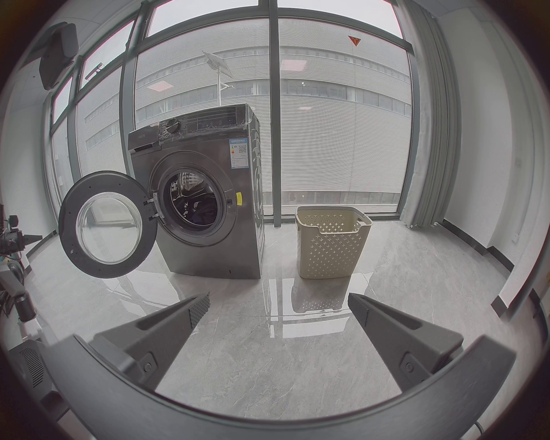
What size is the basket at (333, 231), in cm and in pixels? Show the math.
Actual span ~ 42.4 cm
Edges: (333, 205), (335, 278)
Span in the image = sqrt((335 - 333)**2 + (278 - 205)**2) = 73 px
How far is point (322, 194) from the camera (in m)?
1.37
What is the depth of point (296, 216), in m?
0.73
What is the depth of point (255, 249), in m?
0.69
